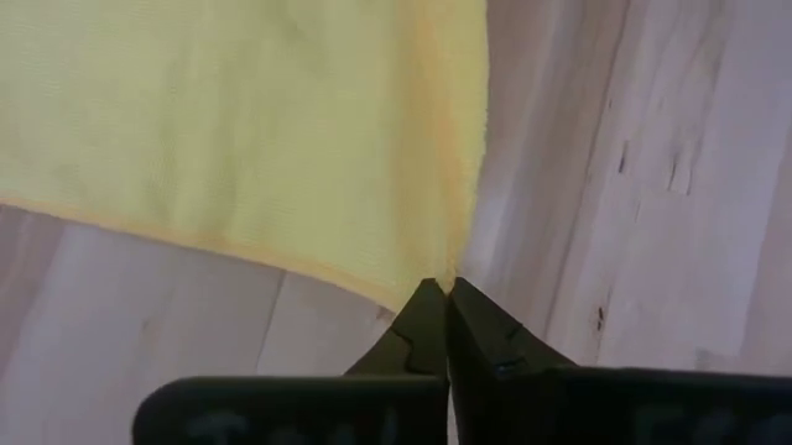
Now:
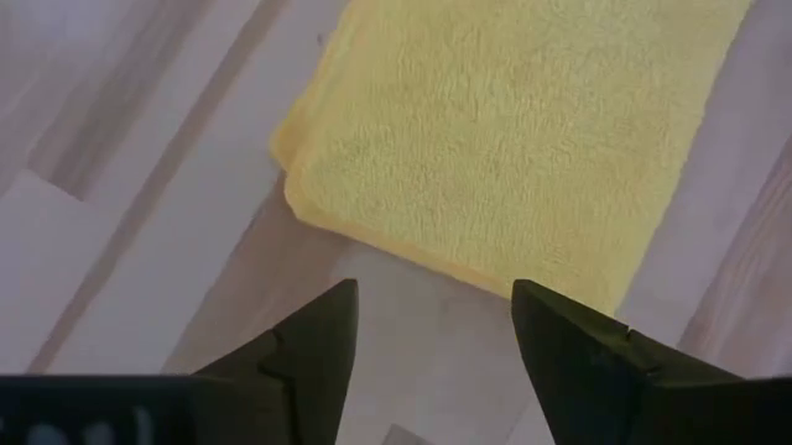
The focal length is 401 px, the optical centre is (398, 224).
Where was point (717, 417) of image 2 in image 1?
on the gripper
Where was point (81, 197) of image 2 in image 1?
out of view
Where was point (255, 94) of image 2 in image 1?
out of view
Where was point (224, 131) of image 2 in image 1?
out of view
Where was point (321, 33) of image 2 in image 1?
out of view
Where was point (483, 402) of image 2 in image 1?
hidden
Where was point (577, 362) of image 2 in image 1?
on the gripper
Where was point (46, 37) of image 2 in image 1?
out of view
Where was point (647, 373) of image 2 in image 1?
on the gripper
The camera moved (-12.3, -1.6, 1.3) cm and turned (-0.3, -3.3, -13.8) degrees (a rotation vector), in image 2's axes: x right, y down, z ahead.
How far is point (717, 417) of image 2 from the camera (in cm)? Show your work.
Match in image 1: it moves with the camera, so can't triangulate
Depth by eye ≈ 4.6 cm
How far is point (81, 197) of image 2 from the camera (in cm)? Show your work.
Match in image 1: out of view, so can't triangulate
Depth by eye ≈ 15.5 cm
